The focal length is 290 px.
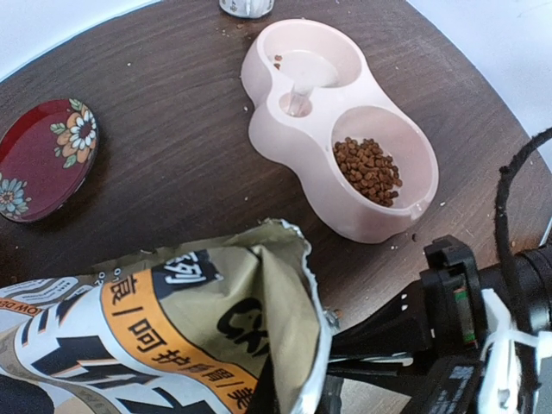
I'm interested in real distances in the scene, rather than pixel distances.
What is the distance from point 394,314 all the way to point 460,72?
53.2 centimetres

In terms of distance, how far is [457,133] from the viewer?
38.8cm

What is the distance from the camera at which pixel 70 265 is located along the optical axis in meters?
0.234

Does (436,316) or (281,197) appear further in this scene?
(281,197)

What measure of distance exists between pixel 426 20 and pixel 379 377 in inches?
27.38

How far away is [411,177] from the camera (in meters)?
0.313

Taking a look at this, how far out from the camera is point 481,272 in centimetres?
13.4

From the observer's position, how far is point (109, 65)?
0.310 metres

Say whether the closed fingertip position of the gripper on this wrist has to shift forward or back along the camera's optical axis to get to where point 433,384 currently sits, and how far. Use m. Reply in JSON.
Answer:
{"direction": "back", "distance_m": 0.020}

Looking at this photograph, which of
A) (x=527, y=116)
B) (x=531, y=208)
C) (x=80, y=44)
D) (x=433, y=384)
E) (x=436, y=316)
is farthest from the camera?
(x=527, y=116)

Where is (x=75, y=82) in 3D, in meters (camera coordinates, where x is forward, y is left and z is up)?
(0.293, 0.280, 0.179)

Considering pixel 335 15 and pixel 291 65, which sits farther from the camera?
pixel 335 15

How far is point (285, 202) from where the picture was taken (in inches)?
11.68

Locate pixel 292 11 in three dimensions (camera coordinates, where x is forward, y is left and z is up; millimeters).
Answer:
(404, -16, 341)

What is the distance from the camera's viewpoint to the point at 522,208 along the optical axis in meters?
0.377

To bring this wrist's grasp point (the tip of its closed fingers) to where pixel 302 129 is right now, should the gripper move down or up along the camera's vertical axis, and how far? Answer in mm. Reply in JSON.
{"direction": "up", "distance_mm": 134}

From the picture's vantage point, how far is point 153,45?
0.332 m

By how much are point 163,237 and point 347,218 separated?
0.178 meters

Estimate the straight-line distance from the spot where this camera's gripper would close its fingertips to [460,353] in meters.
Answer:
0.088

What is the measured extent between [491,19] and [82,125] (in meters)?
0.768

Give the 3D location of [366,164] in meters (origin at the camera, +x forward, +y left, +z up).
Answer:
(0.314, -0.094, 0.058)

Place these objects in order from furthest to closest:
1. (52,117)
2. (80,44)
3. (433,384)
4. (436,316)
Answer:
(80,44) → (52,117) → (436,316) → (433,384)

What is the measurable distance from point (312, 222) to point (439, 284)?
185 millimetres

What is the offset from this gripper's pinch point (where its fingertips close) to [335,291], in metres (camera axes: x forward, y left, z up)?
(0.185, -0.050, -0.022)

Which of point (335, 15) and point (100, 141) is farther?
point (335, 15)

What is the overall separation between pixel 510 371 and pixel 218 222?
256 mm

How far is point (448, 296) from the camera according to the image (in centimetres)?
11.5
